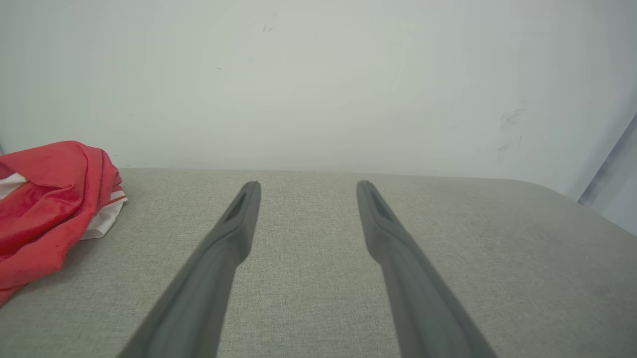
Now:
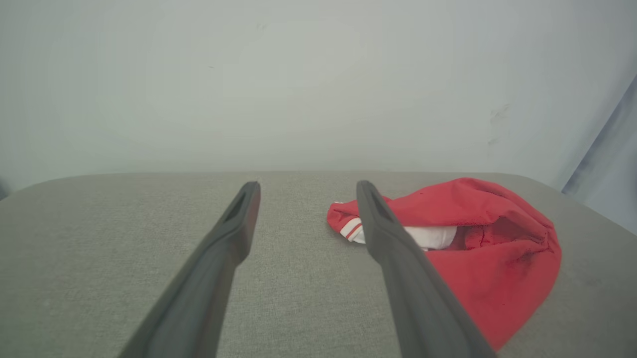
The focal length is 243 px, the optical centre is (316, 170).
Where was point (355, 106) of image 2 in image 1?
[360, 108]
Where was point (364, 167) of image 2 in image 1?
[369, 170]
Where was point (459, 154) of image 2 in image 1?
[467, 159]
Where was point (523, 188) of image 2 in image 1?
[532, 194]
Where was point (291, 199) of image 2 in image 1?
[289, 196]
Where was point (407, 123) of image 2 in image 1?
[413, 126]
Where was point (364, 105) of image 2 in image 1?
[369, 107]
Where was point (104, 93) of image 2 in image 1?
[117, 92]
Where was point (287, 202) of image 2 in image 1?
[284, 199]
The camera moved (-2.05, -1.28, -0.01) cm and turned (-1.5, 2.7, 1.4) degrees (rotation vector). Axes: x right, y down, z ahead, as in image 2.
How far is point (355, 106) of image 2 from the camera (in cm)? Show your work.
In image 1: (360, 108)
Lens distortion: small
Corrected for the turn = (360, 108) rotated by (1.5, -2.7, -1.4) degrees = (347, 101)
Shift in x = 347 - 355 = -8 px, too small to triangulate
Estimated depth: about 63.8 cm
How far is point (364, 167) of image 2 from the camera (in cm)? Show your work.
In image 1: (369, 170)
Lens distortion: small
Corrected for the turn = (369, 170) rotated by (1.5, -2.7, -1.4) degrees = (357, 163)
Shift in x = 357 - 364 = -7 px, too small to triangulate
Estimated depth: about 72.5 cm
